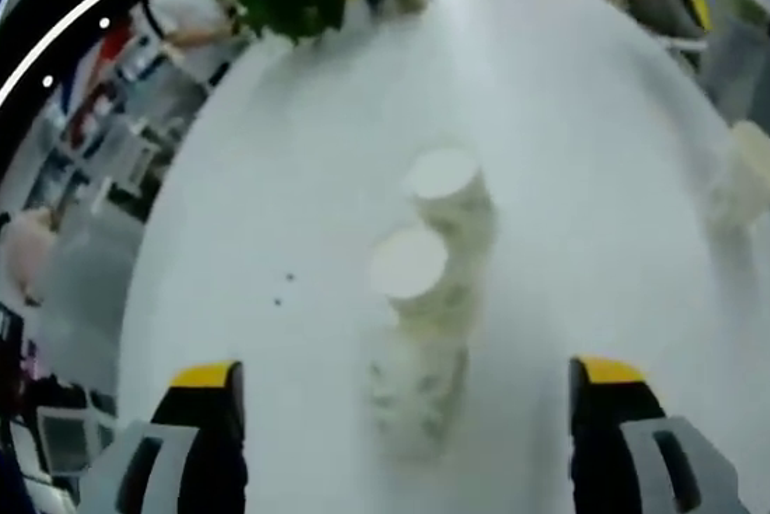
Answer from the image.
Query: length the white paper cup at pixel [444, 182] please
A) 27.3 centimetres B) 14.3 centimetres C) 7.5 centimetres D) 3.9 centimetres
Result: C
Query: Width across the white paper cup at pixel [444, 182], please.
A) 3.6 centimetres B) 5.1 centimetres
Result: B
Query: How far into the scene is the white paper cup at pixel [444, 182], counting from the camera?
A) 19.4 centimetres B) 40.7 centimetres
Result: A
